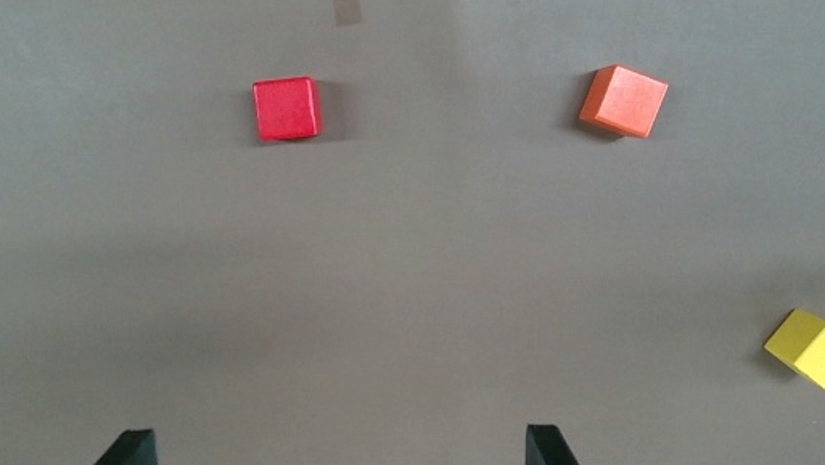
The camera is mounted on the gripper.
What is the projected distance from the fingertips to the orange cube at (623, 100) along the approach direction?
374 millimetres

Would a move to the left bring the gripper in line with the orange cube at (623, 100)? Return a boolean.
false

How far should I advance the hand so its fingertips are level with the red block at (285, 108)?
373 millimetres

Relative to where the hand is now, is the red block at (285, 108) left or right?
left

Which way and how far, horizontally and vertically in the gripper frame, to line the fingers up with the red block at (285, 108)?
left by 74 millimetres and up by 110 millimetres

